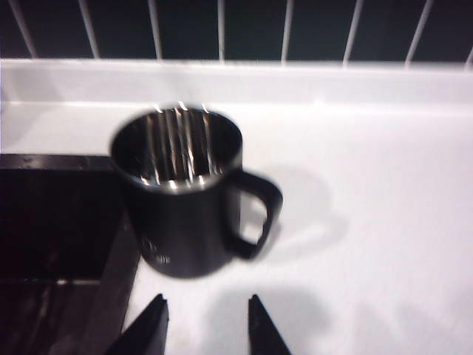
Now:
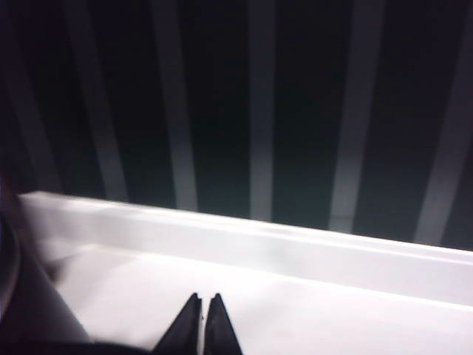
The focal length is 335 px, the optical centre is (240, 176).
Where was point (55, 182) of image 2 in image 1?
out of view
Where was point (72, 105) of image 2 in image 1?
out of view
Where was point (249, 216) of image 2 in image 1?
[150, 54]
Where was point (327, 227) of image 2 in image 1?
[213, 55]
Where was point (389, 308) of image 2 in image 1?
[263, 112]
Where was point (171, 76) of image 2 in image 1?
out of view
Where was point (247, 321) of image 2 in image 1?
hidden
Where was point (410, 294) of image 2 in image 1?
[278, 101]
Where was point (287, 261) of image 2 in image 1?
[186, 88]
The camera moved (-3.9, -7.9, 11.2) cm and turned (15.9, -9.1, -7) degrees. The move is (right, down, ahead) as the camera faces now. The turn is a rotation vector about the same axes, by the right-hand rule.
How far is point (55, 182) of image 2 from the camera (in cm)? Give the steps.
In image 1: out of view, so can't triangulate
Estimated depth ≈ 37.6 cm
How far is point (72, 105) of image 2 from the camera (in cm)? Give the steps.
In image 1: out of view, so can't triangulate
Estimated depth ≈ 32.3 cm
